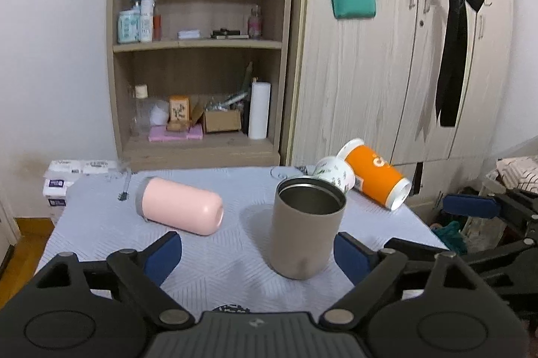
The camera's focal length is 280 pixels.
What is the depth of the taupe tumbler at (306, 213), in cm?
32.1
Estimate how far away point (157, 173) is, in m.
0.497
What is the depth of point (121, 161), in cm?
76.9
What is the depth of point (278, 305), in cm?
27.1
